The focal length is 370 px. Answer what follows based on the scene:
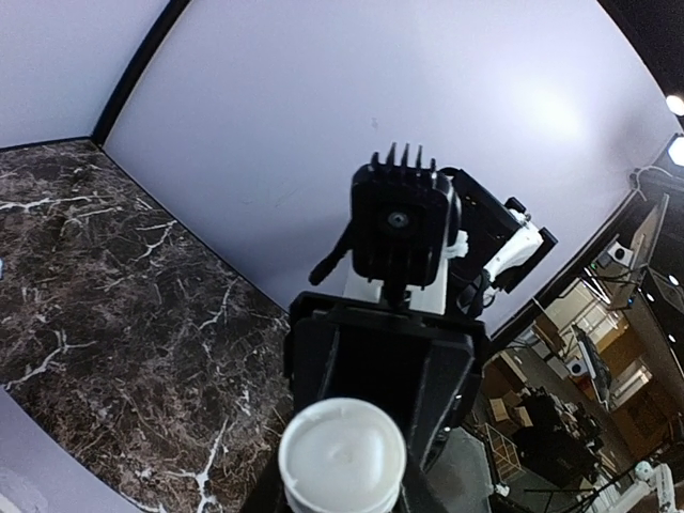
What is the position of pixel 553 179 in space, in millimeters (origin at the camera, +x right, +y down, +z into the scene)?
(442, -159, 635)

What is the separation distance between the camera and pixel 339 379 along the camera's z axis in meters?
0.172

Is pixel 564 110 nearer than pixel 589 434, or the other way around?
pixel 564 110

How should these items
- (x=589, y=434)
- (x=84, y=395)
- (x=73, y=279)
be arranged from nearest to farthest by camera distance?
(x=84, y=395) < (x=73, y=279) < (x=589, y=434)

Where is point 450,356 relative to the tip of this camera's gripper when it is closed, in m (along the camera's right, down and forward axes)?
(0.048, -0.012, 0.055)

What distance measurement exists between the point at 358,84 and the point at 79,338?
61.7cm

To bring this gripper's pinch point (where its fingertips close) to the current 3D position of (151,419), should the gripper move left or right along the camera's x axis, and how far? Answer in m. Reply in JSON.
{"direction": "left", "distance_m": 0.213}

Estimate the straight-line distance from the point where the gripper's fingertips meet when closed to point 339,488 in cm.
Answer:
4.4

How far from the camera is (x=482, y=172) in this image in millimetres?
656

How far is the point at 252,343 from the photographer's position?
0.593 metres

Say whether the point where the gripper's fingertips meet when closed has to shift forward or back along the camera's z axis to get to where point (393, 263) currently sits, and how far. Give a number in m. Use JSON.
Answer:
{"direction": "forward", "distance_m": 0.072}

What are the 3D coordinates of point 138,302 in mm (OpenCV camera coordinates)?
(-282, 65, 478)

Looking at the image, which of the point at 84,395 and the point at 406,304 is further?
the point at 84,395

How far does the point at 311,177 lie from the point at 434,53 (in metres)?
0.342

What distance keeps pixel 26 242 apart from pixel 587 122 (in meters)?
0.993

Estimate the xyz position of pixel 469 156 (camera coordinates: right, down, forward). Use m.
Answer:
(0.261, -0.194, 0.651)

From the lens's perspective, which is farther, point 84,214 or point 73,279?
point 84,214

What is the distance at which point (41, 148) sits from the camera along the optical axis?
20.72 inches

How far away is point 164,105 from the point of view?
2.303 ft

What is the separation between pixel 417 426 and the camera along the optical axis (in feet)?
0.405

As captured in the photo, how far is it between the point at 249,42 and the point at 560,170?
0.675 metres

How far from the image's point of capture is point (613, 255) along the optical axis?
2.095ft

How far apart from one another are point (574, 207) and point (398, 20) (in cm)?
51.4

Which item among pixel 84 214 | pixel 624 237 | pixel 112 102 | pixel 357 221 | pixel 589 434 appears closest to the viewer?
pixel 357 221

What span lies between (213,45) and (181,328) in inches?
22.19

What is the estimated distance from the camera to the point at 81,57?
1.666 feet

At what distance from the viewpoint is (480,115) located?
0.623m
